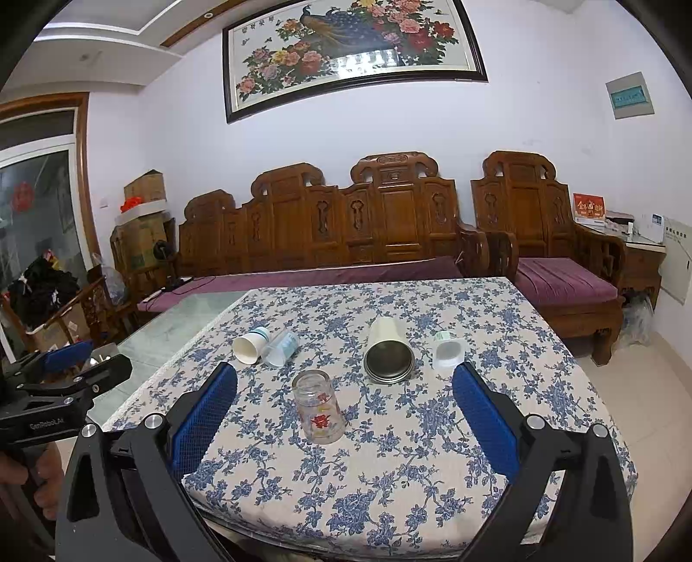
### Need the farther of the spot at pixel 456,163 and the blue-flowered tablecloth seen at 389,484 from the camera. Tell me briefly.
The spot at pixel 456,163.

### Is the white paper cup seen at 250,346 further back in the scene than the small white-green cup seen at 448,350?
yes

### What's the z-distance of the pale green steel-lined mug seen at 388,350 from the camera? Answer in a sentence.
I'd say 19.2 in.

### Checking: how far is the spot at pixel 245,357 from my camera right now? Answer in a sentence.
It's roughly 22.7 in from the lens.

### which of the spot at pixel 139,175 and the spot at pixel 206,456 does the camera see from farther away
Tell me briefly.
Probably the spot at pixel 139,175.

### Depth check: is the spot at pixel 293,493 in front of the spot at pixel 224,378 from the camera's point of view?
no

